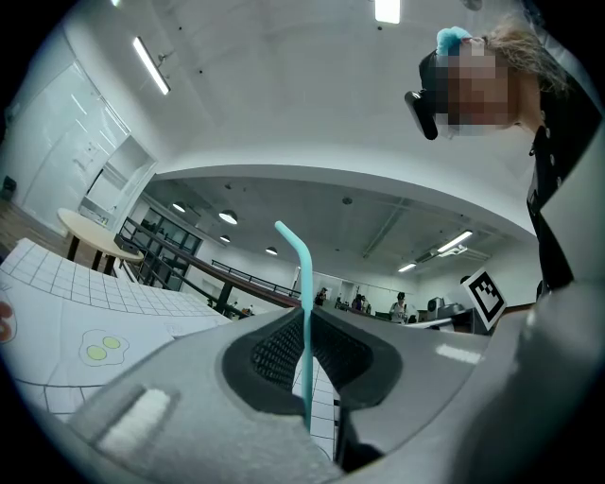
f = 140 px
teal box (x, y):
not in frame
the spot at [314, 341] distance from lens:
0.10 m
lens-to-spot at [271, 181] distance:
3.46 m
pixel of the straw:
[304, 302]
